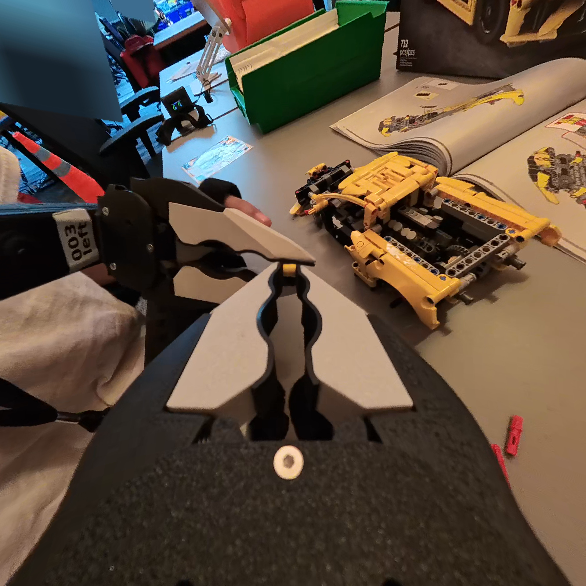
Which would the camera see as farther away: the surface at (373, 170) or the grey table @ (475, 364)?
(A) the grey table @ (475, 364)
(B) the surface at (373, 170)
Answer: (B)
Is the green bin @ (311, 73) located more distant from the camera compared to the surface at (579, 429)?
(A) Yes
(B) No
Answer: (A)
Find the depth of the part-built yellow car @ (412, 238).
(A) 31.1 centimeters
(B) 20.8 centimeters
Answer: (B)
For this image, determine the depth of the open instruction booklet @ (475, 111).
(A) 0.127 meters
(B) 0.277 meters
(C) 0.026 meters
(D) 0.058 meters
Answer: (B)
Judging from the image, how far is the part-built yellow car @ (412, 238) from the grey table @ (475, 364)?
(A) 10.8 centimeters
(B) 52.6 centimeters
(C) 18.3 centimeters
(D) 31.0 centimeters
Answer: (A)
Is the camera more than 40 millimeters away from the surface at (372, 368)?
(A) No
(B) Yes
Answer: (B)
